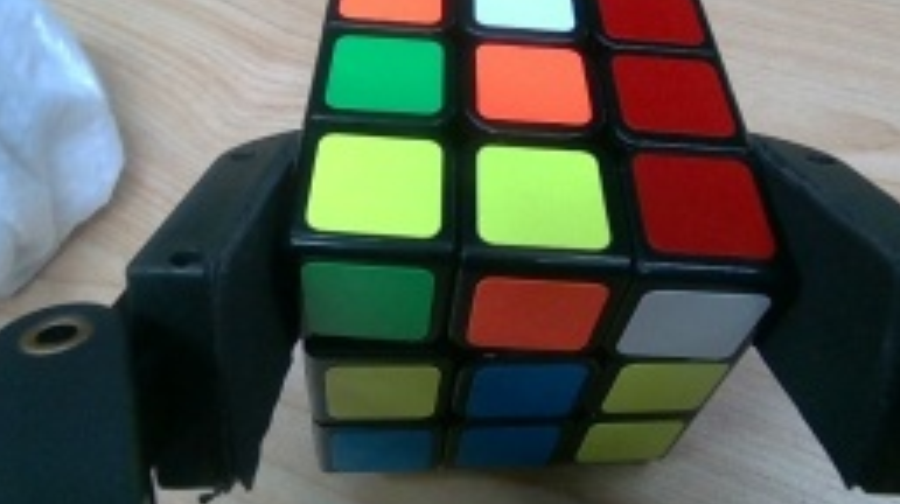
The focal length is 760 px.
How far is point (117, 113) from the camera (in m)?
0.187
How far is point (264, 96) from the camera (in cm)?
18.6
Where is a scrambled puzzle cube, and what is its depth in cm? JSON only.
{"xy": [534, 246], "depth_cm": 7.7}
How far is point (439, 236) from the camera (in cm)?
7.7
